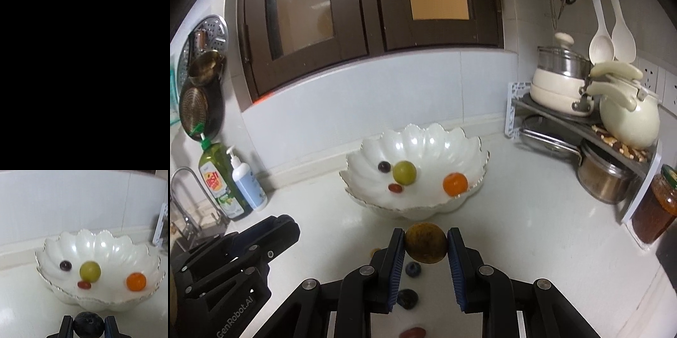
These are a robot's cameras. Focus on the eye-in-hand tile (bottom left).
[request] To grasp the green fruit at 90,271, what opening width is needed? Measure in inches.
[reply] 1.9 inches
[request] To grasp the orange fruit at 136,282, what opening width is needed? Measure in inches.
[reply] 1.8 inches
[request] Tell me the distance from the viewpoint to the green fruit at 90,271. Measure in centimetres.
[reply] 37.9 centimetres
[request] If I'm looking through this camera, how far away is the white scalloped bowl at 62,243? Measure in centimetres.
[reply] 44.7 centimetres
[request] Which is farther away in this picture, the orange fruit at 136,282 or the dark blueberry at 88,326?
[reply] the orange fruit
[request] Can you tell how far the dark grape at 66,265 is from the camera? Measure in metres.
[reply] 0.413 metres
